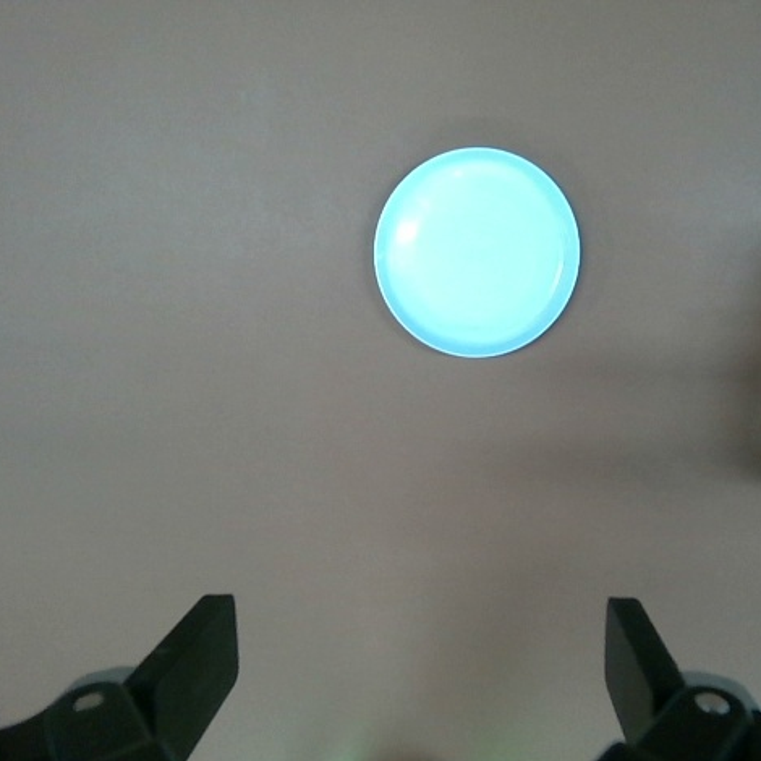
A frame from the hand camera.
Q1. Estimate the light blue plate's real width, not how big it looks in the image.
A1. 185 mm

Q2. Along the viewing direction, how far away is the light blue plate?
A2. 578 mm

